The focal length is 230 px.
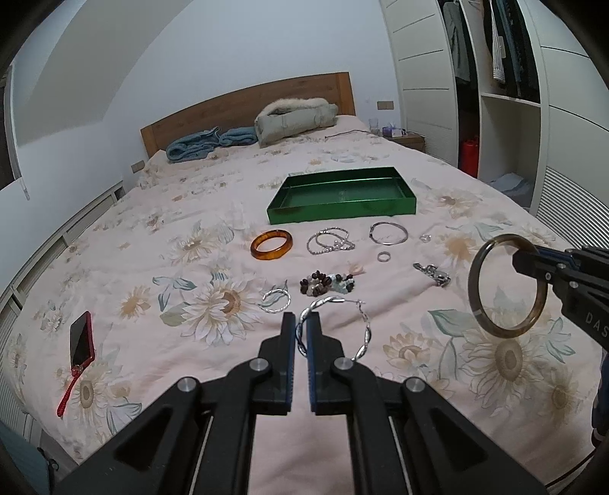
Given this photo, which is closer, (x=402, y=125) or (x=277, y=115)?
(x=277, y=115)

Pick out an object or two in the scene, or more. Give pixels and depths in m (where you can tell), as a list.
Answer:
- metal watch (434, 274): 0.285 m
- bead bracelet (327, 285)
- green tray (342, 211): 0.442 m
- twisted silver bangle (363, 331)
- thin silver bangle (388, 233)
- brown bangle (475, 297)

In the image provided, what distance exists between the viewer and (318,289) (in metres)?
0.301

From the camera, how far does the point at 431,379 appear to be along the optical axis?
180 mm

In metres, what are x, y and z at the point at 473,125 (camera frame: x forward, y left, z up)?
(1.107, -1.195, 0.911)

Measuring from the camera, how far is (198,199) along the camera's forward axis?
2.441 feet

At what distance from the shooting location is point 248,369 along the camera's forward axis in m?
0.069

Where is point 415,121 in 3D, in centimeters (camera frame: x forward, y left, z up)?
(158.7, -97.3, 115.4)

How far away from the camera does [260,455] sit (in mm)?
151

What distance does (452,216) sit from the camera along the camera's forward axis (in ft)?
1.252

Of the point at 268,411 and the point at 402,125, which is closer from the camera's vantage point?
the point at 268,411

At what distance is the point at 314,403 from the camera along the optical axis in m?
0.063

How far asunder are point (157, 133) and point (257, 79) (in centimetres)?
98.9

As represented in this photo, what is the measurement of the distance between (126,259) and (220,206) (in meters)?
0.305

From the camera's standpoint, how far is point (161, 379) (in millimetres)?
216

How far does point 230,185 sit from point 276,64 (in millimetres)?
1440

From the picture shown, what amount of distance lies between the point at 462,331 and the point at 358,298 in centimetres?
13.7

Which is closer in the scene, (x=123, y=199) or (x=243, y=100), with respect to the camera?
(x=123, y=199)
